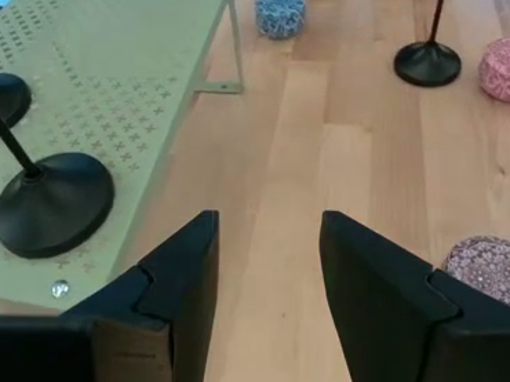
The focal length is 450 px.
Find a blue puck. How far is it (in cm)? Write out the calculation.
Position in the image: (280, 4)
Endpoints: (257, 14), (303, 14)
Size in pixels = 303 - 257 = 46 px
Real size ≈ 5.7 cm
Distance from the camera = focal length × real size / size in pixels = 450 × 5.7 / 46 = 55.8 cm
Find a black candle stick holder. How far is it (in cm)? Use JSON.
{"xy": [53, 207], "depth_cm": 23.7}
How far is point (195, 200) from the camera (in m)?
0.42
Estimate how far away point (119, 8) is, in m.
0.40
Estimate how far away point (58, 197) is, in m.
0.24
